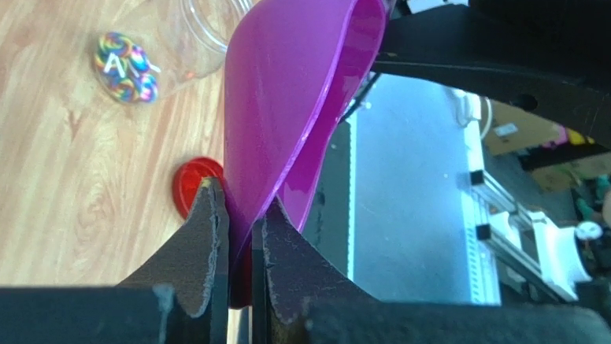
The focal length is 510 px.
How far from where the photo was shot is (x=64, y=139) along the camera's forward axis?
0.364 m

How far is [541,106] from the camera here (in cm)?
20.0

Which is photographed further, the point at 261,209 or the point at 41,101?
the point at 41,101

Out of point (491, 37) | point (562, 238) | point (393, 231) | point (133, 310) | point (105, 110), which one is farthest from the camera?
point (562, 238)

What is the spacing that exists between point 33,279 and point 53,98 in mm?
133

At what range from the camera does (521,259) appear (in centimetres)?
107.4

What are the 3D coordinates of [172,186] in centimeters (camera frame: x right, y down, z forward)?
(-11.6, 1.2, 43.8)

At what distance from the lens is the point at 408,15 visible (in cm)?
22.3

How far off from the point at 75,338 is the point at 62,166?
0.367 metres

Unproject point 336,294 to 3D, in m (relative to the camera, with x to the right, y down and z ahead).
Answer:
(0.004, 0.018, 0.076)

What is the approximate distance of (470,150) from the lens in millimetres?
1045

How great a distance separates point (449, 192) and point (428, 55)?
2.437ft

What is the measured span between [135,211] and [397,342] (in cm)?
39.6

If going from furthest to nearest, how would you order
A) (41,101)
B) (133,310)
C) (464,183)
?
(464,183), (41,101), (133,310)

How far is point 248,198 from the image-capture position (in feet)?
0.386

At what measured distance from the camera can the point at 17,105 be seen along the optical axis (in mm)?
341

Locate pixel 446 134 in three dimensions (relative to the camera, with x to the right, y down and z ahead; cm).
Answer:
(25.5, -7.1, 97.3)

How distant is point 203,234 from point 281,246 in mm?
16

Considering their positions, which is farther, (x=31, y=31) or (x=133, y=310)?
(x=31, y=31)

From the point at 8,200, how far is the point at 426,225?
61.9 cm

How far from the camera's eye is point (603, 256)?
1121mm

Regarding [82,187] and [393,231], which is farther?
[393,231]

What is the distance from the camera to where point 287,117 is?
0.122 m
